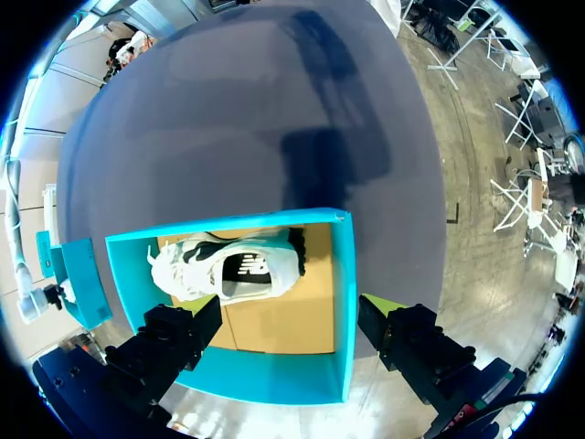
How far off is the brown cardboard floor @ (284, 320) from whoever took this picture?
[1] 54.0 inches [2] 26.7 inches [3] 109.5 inches [4] 13.1 inches
[4]
Depth to the shoe @ (229, 269), please.
[1] 11.2 inches [2] 15.7 inches
[1]
Find out if point (164, 107) is farther than 8 inches from the camera
[1] No [2] Yes
[2]
Point (271, 265) is how far from the camera?
[1] 5.7 inches [2] 11.8 inches [3] 8.2 inches [4] 4.0 inches
[3]
If you measured from the camera, would point (322, 183) or point (414, 326) be closer?
[1] point (322, 183) [2] point (414, 326)
[2]
Judge whether point (241, 369) lies more than 5 inches away from the camera.
[1] No [2] Yes
[2]
Which is at less depth: point (179, 312) or point (426, 91)?
[1] point (179, 312) [2] point (426, 91)
[1]
